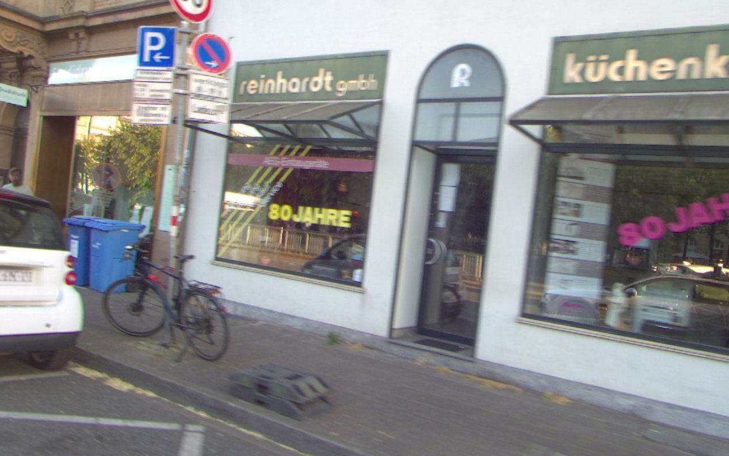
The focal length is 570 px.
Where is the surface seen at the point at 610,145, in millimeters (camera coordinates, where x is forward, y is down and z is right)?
(5406, -776, 2409)

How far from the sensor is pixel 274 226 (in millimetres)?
9028

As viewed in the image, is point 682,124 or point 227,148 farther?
point 227,148

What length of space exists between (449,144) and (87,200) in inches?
358

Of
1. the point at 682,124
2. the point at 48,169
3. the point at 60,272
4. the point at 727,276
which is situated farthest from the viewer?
the point at 48,169

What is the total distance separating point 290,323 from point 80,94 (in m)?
6.29

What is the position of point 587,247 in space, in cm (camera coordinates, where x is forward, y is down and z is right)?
(584, 20, 237)

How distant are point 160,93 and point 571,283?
4677 mm

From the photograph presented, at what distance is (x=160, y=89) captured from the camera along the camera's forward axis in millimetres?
6007

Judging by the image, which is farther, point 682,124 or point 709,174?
point 709,174

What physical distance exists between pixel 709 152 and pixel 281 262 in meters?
6.29

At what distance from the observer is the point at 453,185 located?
7125 millimetres

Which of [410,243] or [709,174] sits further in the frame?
[709,174]

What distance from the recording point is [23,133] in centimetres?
1274

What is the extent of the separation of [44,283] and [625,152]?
5380 millimetres

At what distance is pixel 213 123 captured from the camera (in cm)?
612

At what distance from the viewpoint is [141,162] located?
1341 cm

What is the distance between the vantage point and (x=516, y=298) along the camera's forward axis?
5878 mm

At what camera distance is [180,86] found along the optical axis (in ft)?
29.8

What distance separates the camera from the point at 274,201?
9.01 m

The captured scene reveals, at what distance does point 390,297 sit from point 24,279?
3.67m

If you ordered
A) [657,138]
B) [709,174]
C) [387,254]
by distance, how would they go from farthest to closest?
[709,174] → [387,254] → [657,138]

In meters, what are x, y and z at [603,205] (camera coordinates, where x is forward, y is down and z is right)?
(5.88, -0.23, 2.56)
